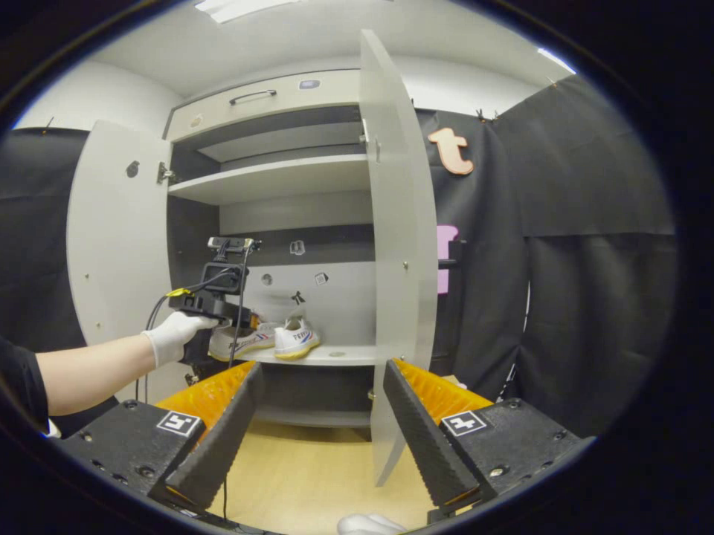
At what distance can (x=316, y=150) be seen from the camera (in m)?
0.665

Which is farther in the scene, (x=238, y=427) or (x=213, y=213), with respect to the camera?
(x=213, y=213)

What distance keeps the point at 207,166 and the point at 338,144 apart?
1.402ft

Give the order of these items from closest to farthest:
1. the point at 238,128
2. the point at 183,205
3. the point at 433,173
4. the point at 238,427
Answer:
the point at 238,427 < the point at 238,128 < the point at 183,205 < the point at 433,173

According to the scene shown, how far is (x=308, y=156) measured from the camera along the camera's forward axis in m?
0.667

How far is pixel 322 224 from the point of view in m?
0.696

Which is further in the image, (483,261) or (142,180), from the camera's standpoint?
(483,261)

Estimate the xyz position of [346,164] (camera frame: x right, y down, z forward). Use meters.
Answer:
(-0.013, -0.233, 0.436)

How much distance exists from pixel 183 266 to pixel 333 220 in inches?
17.79

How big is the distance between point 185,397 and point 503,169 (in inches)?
51.56

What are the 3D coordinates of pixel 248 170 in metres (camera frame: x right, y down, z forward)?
(-0.214, -0.231, 0.416)

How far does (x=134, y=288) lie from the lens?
12.37 inches

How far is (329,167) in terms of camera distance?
1.469ft

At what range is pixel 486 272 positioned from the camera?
3.098 feet

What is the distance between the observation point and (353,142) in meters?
0.643

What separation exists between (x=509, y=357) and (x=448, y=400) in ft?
4.065

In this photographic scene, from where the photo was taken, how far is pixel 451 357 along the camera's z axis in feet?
3.181

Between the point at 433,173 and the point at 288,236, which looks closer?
the point at 288,236

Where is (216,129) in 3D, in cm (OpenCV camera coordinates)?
(-31.9, -38.6, 40.4)

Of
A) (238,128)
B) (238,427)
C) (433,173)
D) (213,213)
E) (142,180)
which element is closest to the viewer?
(238,427)

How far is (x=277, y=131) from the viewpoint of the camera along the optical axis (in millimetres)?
505

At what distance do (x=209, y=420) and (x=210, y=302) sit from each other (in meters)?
0.279

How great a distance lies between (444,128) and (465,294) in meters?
0.880
